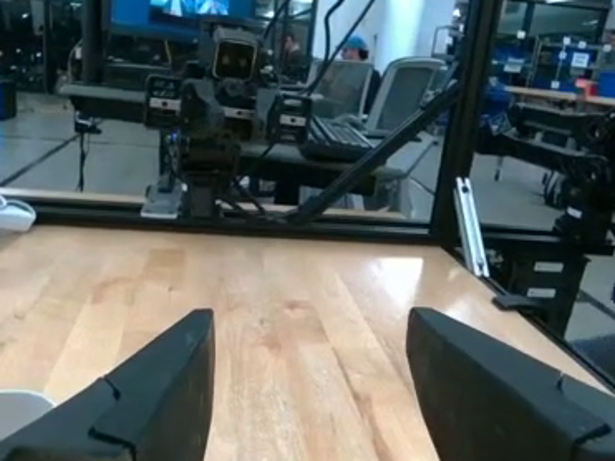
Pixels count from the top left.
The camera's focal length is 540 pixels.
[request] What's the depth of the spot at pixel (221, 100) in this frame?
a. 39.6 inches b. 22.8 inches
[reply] b
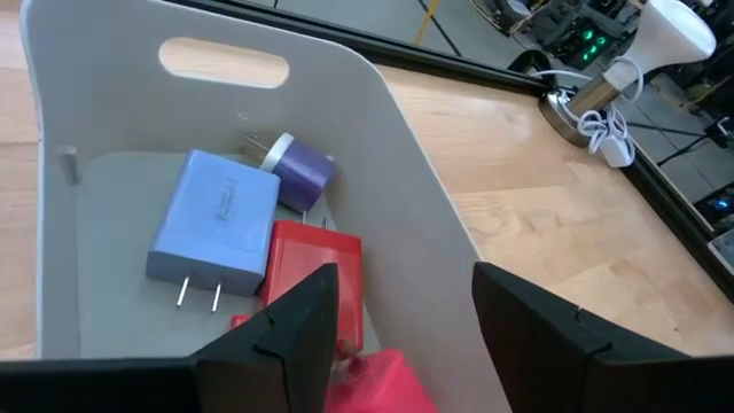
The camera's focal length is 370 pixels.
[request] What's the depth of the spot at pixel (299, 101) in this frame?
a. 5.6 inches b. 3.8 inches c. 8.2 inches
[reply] c
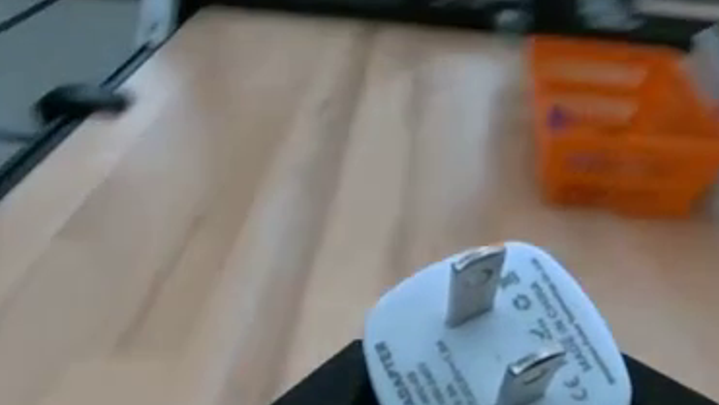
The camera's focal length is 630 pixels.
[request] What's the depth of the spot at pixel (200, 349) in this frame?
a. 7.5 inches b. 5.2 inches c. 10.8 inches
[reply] c
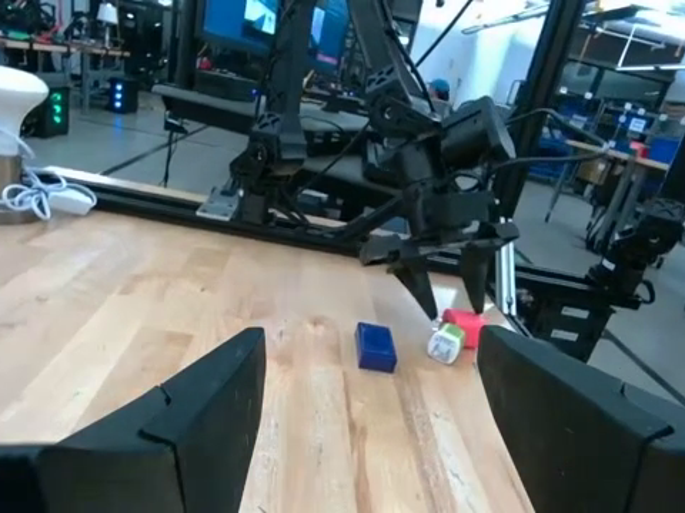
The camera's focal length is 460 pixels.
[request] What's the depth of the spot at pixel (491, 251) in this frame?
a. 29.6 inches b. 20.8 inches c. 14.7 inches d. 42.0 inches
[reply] b
